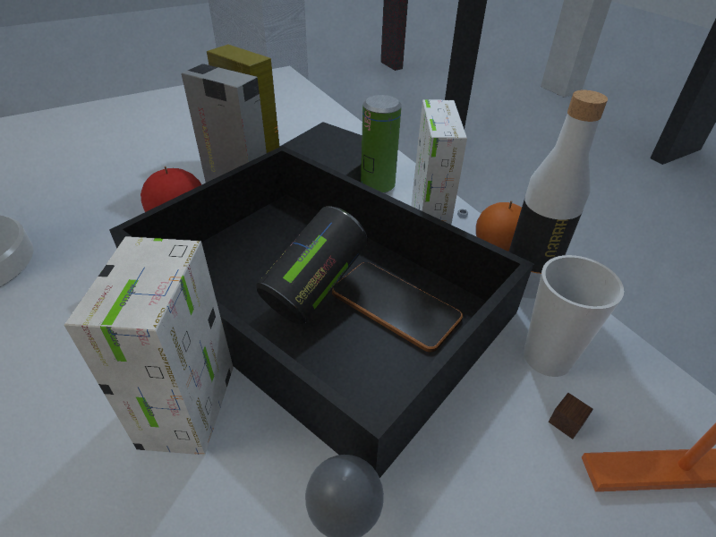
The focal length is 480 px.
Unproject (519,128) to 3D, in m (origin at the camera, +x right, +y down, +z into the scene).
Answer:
(0.871, -0.755, 2.613)

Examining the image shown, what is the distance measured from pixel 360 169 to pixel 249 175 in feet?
0.580

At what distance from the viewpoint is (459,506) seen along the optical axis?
1.293ft

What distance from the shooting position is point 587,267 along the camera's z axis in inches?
18.06

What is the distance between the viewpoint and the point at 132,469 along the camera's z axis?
412 mm

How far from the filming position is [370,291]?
0.561 m

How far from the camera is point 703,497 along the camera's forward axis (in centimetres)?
40.3

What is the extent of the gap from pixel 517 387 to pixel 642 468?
0.393 ft

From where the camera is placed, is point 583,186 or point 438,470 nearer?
point 438,470

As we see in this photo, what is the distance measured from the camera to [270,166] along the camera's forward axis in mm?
671

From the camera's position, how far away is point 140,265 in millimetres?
358

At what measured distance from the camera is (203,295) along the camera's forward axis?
394mm

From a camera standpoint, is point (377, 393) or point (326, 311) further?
point (326, 311)

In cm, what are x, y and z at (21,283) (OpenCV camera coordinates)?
(-40.1, 1.8, 57.6)

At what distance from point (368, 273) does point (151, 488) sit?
1.026 feet

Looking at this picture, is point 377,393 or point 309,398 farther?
point 377,393

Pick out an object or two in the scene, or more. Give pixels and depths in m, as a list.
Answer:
- phone [398,306]: 0.544 m
- box [224,118]: 0.630 m
- can [312,264]: 0.497 m

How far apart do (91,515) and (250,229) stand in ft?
1.230
